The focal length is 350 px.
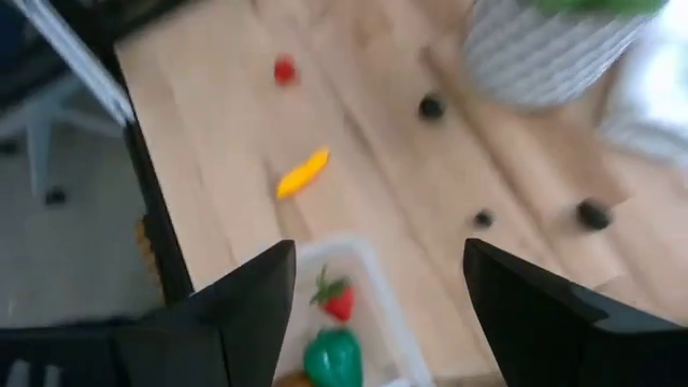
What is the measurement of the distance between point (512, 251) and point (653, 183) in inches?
5.32

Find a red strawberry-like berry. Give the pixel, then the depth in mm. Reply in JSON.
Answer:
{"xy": [338, 299], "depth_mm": 295}

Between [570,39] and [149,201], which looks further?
[149,201]

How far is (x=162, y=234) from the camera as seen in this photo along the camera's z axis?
1.226ft

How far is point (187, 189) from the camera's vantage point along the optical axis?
1.254 feet

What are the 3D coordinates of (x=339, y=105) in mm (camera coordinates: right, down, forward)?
(-13, -94, 375)

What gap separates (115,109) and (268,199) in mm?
231

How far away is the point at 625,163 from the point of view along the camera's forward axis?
1.017 feet

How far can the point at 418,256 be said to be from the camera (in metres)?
0.32

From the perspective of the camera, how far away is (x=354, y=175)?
35.3cm

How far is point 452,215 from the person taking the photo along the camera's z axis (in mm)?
326

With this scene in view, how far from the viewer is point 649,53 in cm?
30.6

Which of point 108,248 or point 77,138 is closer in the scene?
point 108,248

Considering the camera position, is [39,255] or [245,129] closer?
[245,129]

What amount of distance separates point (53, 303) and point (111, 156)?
0.60m

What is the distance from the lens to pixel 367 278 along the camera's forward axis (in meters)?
0.33

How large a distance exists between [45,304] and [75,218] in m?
0.33

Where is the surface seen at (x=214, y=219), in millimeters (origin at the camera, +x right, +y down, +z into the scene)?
(-144, 28, 367)
